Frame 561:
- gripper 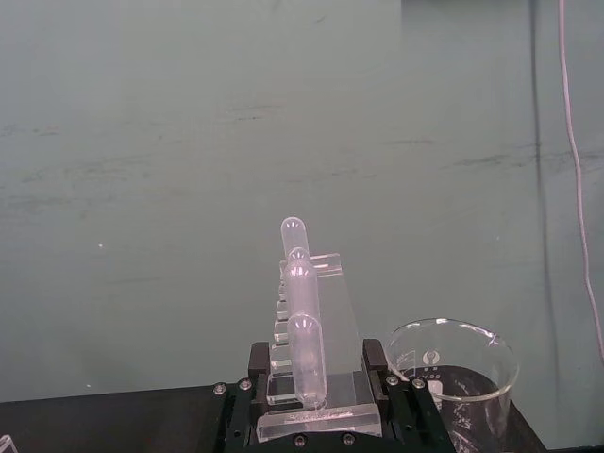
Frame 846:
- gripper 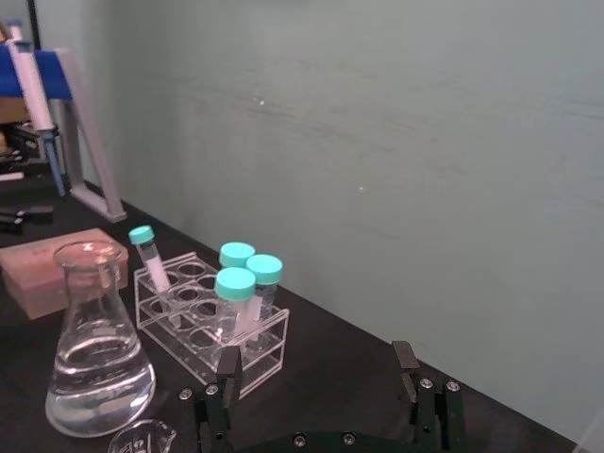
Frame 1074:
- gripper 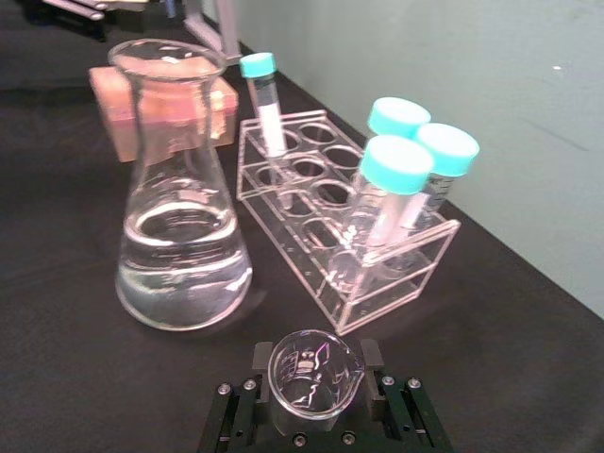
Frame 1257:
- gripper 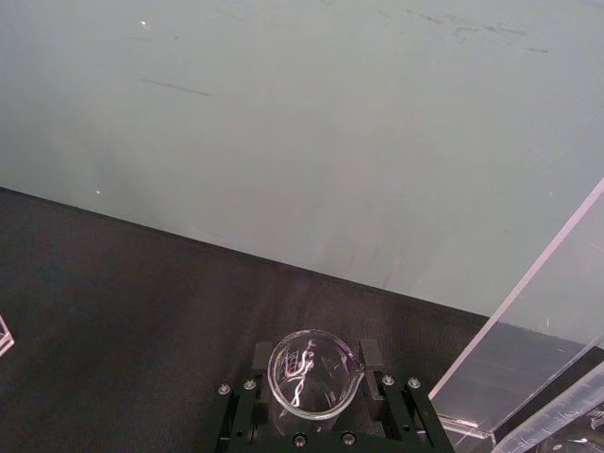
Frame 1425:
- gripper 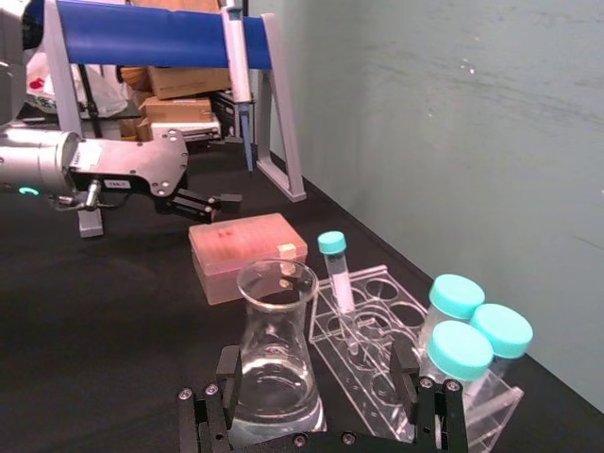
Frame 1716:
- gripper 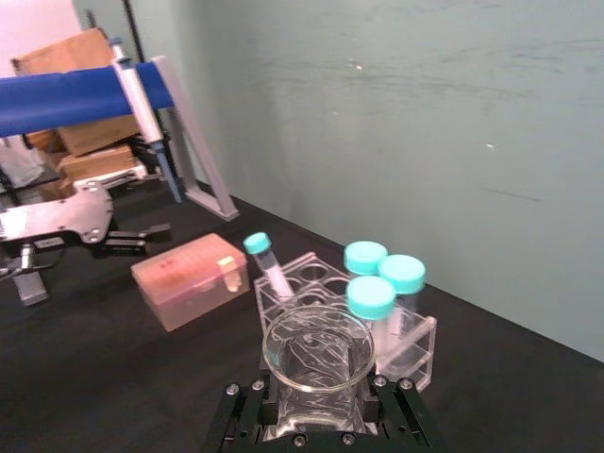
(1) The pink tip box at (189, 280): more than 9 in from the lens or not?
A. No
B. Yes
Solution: B. Yes
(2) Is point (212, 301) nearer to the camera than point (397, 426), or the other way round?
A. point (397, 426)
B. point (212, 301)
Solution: A. point (397, 426)
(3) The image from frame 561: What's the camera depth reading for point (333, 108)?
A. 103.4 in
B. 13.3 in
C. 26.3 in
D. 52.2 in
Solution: C. 26.3 in
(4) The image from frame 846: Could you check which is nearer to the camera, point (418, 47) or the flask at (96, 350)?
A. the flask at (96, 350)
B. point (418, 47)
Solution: A. the flask at (96, 350)
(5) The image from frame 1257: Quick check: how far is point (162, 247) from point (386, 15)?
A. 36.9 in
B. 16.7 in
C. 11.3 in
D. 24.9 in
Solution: B. 16.7 in
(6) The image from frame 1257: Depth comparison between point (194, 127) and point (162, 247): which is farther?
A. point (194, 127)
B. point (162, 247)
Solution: A. point (194, 127)
